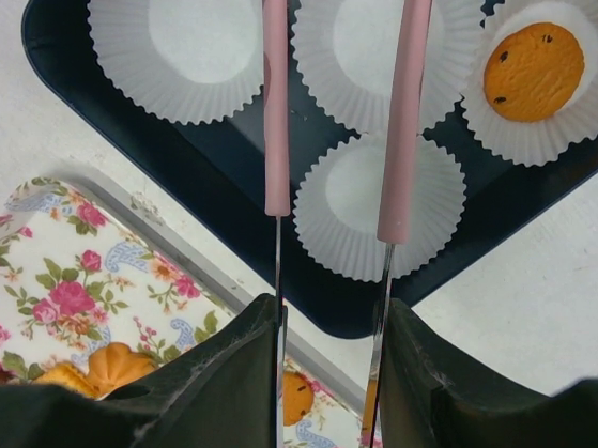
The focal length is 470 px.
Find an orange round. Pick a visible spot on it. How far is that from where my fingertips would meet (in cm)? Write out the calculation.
Where the fingertips would meet: pixel (328, 304), depth ≈ 14.9 cm
Orange round: pixel (535, 65), depth ≈ 20.4 cm
Forward = object depth − fingertip depth = 20.4 − 14.9 = 5.5 cm
Right of the fingertips ≈ 9.0 cm
Down from the fingertips ≈ -9.8 cm
Distance = √(forward² + right² + down²) = √(5.5² + 9.0² + (-9.8)²) = 14.4 cm
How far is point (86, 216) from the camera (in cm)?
25.1
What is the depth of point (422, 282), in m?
0.213
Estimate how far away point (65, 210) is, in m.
0.250
